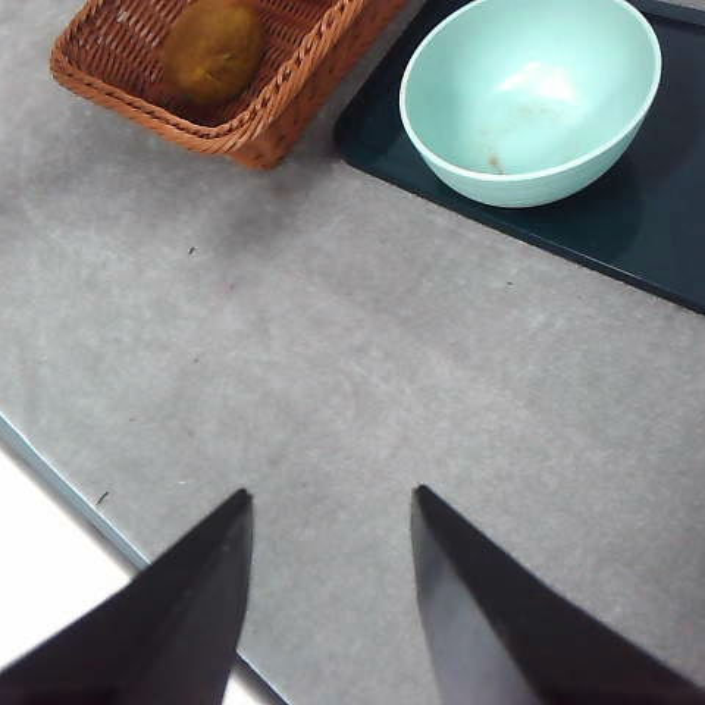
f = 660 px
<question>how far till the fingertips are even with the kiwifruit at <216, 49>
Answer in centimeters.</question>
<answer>Roughly 35 cm ahead of the tips.</answer>
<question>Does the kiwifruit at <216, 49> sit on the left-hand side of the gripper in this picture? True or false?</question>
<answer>true</answer>
